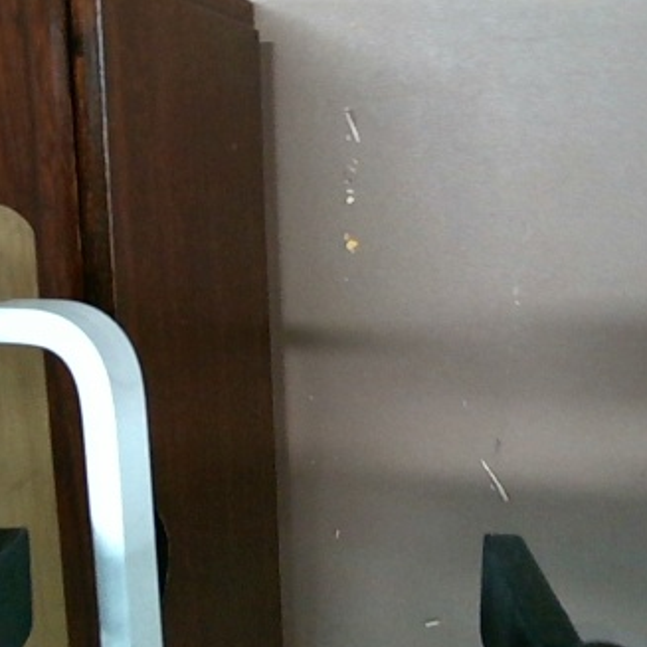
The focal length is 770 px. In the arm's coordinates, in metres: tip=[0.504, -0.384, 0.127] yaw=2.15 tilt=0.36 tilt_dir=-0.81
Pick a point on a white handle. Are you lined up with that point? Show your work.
White handle: pixel (70, 329)
Spot straight below the gripper: (404, 369)
Gap right in the picture ≈ -0.031 m
Gap up in the picture ≈ 0.051 m
Picture right, in the arm's axes = (cos(yaw), sin(yaw)) = (cos(2.15), sin(2.15)) = (-0.547, 0.837)
Picture up, in the arm's axes = (-sin(yaw), cos(yaw)) = (-0.837, -0.547)
Move = gap right · picture right + gap up · picture up = -0.031 · (-0.547, 0.837) + 0.051 · (-0.837, -0.547) = (-0.026, -0.054) m
Goal = tip + move = (0.504, -0.384) + (-0.026, -0.054) = (0.478, -0.438) m
Distance to move = √((-0.026)² + (-0.054)²) = 0.060 m
Lined up (within 0.02 m)? 0.060 ≥ 0.02, so no
